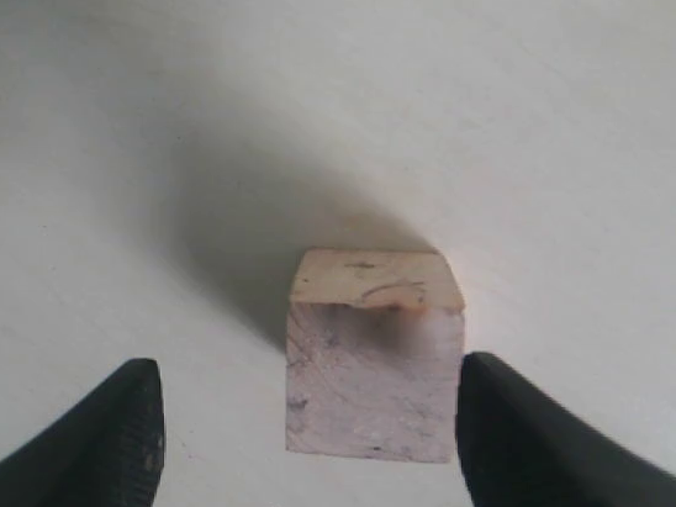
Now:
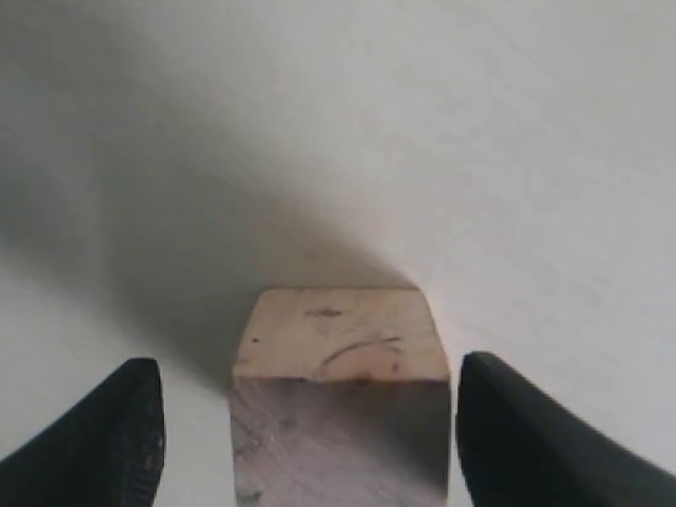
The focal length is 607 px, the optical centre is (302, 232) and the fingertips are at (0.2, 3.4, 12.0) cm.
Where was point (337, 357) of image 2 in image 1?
[373, 292]
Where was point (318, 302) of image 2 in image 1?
[355, 259]
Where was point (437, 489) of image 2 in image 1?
[450, 401]
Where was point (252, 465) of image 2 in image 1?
[301, 377]
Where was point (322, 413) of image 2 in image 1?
[360, 335]
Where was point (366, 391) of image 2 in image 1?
[397, 316]
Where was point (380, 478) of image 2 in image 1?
[405, 390]
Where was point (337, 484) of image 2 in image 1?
[369, 394]
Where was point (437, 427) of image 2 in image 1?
[453, 348]
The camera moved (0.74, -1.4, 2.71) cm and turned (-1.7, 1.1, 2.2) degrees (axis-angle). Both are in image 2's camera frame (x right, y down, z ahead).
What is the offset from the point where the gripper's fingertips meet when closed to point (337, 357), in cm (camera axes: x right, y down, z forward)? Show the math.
In image 1: (373, 292)
Lens distortion: small
With the camera's turn undone = (373, 292) rotated by (1.7, -1.1, -2.2) degrees = (363, 271)
Parallax in y = 271 - 357 = -86 px
Pixels from centre = 271 - 232 = 39 px
Depth = (focal length * move down - pixels from centre * move ahead) / parallax = (607 * (-1.4) - 39 * 2.71) / (-86) = (-849.8 - 105.69) / (-86) = -955.49 / (-86) = 11.1 cm
Right of the camera = (x - centre x) * depth / focal length = (337 - 302) * 11.1 / 607 = 0.6 cm
Down from the camera = (y - centre y) * depth / focal length = (357 - 232) * 11.1 / 607 = 2.3 cm
Offset = (right, down, depth) - fingertips = (0.6, 2.3, 11.1) - (0.2, 3.4, 12.0) = (0.4, -1.1, -0.9) cm
Would the fingertips close on that exact spot? maybe
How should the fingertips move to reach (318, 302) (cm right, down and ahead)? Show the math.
In image 1: (355, 259)
Lens distortion: small
With the camera's turn undone = (355, 259) rotated by (1.7, -1.1, -2.2) degrees = (344, 239)
Parallax in y = 239 - 302 = -63 px
Pixels from centre = 239 - 232 = 7 px
Depth = (focal length * move down - pixels from centre * move ahead) / parallax = (607 * (-1.4) - 7 * 2.71) / (-63) = (-849.8 - 18.97) / (-63) = -868.77 / (-63) = 13.8 cm
Right of the camera = (x - centre x) * depth / focal length = (318 - 302) * 13.8 / 607 = 0.4 cm
Down from the camera = (y - centre y) * depth / focal length = (302 - 232) * 13.8 / 607 = 1.6 cm
Offset = (right, down, depth) - fingertips = (0.4, 1.6, 13.8) - (0.2, 3.4, 12.0) = (0.2, -1.8, 1.8) cm
Would the fingertips close on that exact spot? no
